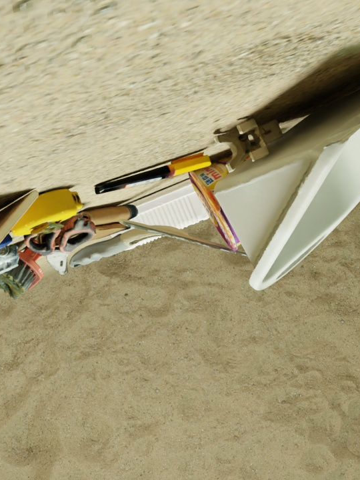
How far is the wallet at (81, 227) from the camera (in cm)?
77.2
